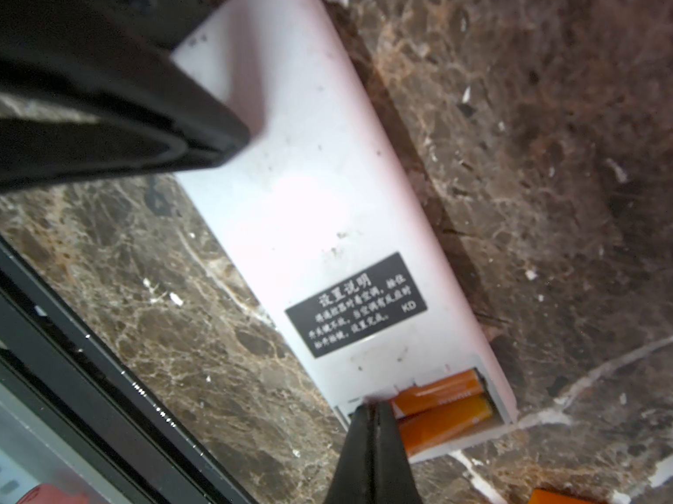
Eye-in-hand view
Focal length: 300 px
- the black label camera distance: 3 inches
